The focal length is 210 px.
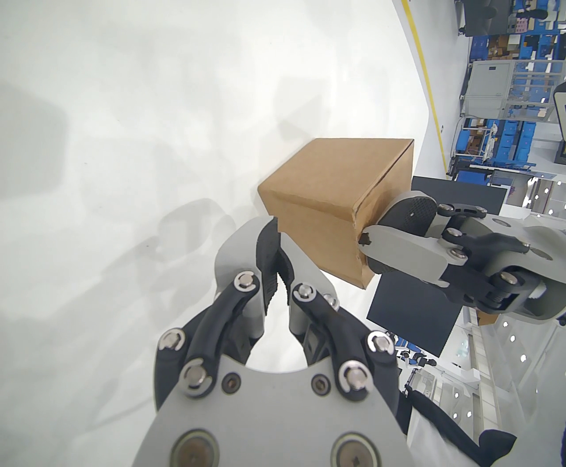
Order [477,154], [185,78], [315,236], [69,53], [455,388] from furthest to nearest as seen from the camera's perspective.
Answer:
[477,154] → [455,388] → [315,236] → [185,78] → [69,53]

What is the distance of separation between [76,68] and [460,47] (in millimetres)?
5532

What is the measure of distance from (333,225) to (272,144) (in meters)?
0.08

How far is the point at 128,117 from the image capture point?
3.59 inches

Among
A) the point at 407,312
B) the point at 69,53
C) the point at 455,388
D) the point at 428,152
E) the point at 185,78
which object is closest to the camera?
the point at 69,53

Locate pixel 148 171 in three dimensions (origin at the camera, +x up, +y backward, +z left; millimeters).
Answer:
(32, -103, 64)

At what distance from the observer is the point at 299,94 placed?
16.2 cm

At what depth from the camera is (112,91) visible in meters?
0.08

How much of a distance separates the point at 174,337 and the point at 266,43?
170mm

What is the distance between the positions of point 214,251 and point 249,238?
6.8 centimetres

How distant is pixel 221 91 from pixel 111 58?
0.05m

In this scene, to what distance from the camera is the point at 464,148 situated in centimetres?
521.3

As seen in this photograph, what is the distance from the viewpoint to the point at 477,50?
145.65 inches

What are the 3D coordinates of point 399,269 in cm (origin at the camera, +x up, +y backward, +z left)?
(-1.8, -11.8, -7.0)

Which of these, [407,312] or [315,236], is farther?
[407,312]

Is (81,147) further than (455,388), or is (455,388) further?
(455,388)

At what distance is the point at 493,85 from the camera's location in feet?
12.25

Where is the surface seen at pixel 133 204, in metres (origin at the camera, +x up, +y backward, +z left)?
(0.016, -0.102, 0.071)

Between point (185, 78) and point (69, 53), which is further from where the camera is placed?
point (185, 78)

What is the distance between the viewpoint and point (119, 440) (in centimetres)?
12.7

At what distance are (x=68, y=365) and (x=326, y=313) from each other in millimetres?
131

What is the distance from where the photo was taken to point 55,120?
7.4cm

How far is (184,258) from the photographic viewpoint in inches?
5.15
